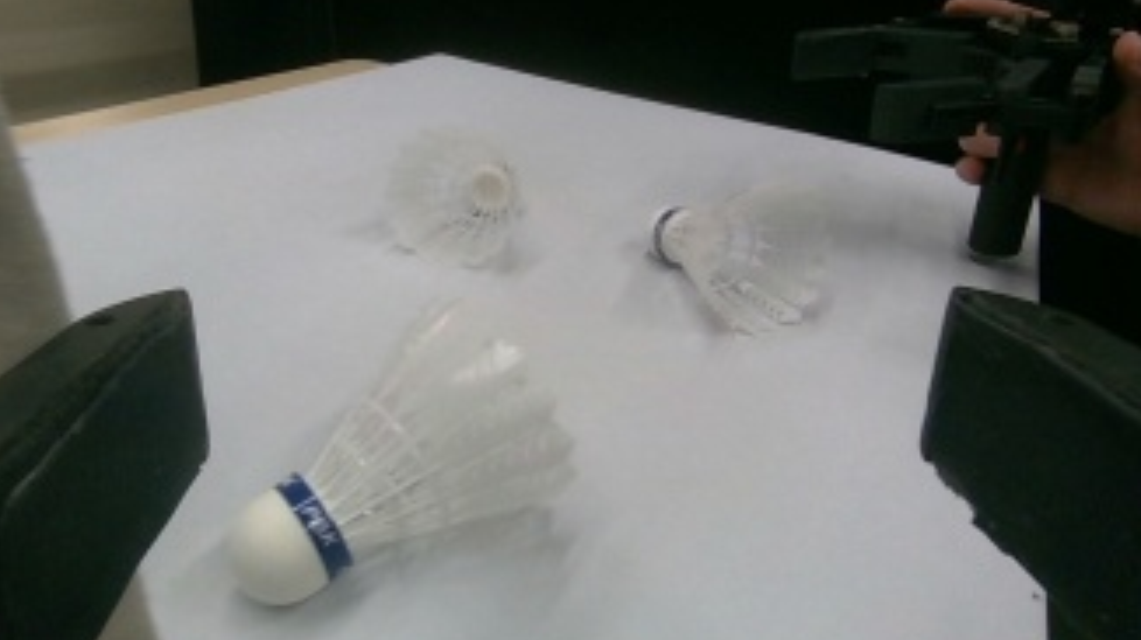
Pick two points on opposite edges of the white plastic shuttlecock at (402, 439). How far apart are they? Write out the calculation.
Actual span: about 7.0 cm
Edges: (254, 501), (532, 386)
Apparent span = sqrt((532 - 254)^2 + (501 - 386)^2) = 301 px
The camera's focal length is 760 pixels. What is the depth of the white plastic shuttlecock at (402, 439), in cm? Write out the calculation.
Depth = focal length * actual span / apparent span = 760 * 7.0 / 301 = 17.7 cm
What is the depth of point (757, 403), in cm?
27.0
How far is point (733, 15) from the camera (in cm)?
87.3
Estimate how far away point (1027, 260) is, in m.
0.395
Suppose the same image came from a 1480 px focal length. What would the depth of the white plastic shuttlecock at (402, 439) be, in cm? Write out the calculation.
Depth = focal length * actual span / apparent span = 1480 * 7.0 / 301 = 34.4 cm
